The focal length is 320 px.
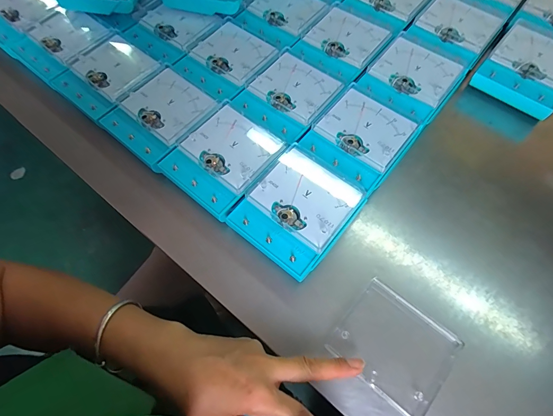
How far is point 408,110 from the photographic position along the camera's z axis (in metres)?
0.381

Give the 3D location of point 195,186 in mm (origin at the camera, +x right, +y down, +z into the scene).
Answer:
(-88, -23, 348)

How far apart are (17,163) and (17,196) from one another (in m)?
0.178

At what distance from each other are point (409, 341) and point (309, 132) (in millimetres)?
241

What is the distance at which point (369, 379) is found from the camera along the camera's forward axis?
11.39 inches

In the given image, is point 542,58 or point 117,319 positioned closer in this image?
point 117,319

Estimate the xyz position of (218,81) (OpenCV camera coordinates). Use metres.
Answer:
(-0.074, -0.161, 0.410)

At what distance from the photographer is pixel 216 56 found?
425 mm

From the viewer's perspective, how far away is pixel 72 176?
1.190 metres

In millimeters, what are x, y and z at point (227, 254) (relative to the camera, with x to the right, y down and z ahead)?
(-53, 51, 349)

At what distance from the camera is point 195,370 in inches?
10.03

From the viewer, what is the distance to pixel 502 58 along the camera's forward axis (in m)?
0.407

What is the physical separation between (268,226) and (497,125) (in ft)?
1.075

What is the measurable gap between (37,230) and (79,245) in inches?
6.49

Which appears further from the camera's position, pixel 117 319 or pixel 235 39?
pixel 235 39

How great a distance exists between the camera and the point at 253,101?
0.397 metres

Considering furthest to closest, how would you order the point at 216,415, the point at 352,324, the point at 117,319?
the point at 352,324 → the point at 117,319 → the point at 216,415

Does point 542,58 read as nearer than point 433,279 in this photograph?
No

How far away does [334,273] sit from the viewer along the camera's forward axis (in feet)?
1.092

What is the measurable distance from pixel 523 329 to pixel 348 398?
178mm

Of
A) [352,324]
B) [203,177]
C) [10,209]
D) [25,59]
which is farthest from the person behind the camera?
[10,209]

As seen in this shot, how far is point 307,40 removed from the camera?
0.438m

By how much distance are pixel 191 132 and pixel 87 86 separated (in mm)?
161
